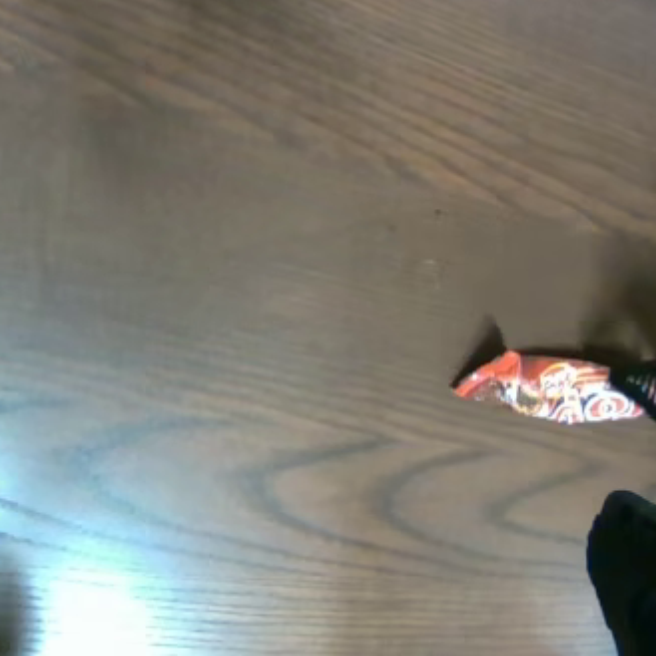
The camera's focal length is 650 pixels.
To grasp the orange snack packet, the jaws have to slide right.
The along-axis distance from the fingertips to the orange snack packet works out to 0.319 m.
